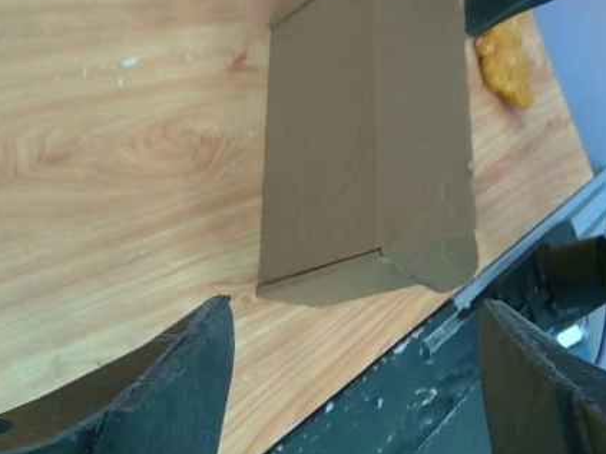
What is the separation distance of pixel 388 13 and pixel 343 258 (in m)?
0.132

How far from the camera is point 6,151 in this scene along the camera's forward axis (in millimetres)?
274

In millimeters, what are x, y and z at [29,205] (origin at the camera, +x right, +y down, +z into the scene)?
(-115, -9, 274)

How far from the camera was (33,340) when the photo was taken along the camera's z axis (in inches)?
10.27

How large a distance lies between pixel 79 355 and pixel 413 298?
0.785 ft

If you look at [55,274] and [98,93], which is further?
[98,93]

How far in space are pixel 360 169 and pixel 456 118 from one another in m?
0.058

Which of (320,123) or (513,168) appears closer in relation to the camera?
(320,123)

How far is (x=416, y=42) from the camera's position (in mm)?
304

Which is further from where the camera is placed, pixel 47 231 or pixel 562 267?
pixel 562 267

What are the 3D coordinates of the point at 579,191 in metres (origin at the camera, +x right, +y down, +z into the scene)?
(0.325, -0.042, 0.700)

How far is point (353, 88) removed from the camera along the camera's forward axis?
0.330m

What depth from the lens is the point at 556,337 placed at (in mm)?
558

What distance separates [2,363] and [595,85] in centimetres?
73.8

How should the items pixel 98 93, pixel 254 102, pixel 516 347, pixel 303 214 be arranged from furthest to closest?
pixel 254 102 → pixel 303 214 → pixel 98 93 → pixel 516 347

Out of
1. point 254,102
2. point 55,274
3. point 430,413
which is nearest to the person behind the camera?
point 55,274

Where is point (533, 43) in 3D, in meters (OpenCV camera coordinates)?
(0.275, -0.219, 0.716)

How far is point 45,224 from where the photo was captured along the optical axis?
0.276 meters

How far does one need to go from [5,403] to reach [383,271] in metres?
0.169

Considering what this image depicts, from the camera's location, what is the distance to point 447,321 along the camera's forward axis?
45.5cm

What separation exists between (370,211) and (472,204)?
0.055 meters

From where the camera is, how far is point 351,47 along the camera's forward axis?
0.341 m

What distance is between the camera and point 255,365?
33.1 cm
